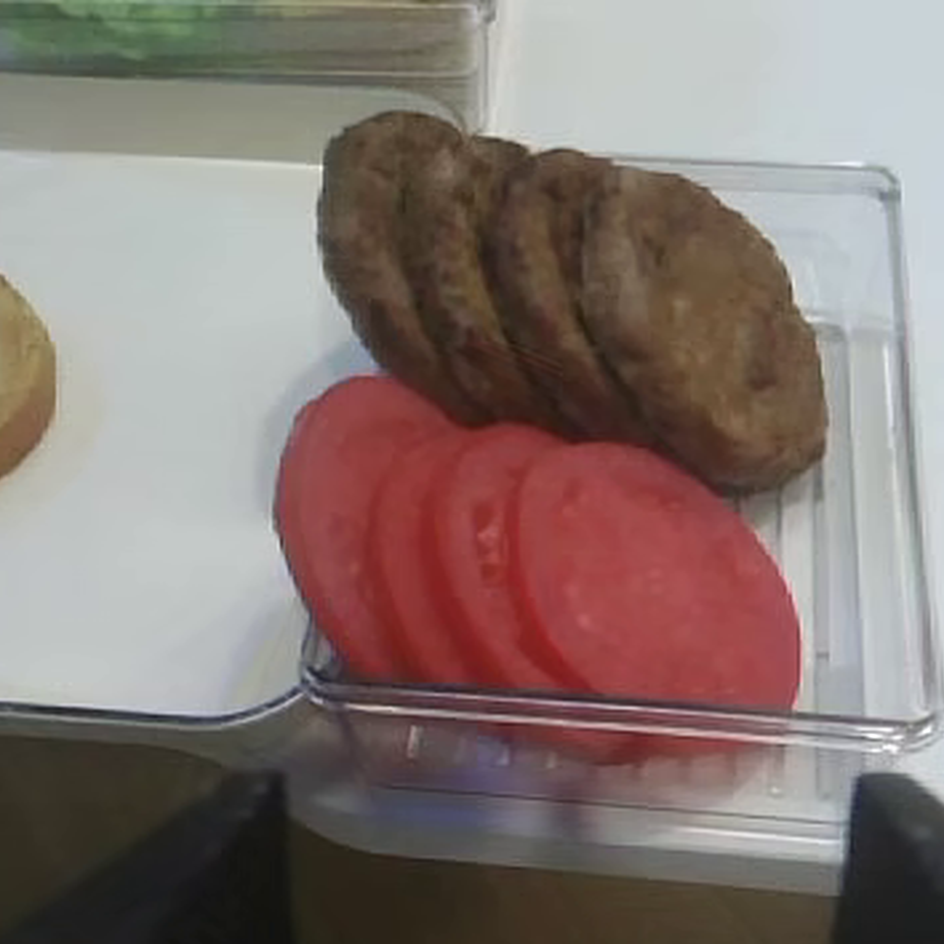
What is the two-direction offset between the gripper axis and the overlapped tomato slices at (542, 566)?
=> 0.2 in to the left; 1.2 in down
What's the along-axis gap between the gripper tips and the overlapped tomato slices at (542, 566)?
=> ~6.4 in
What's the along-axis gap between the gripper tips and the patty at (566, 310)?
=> ~8.7 in
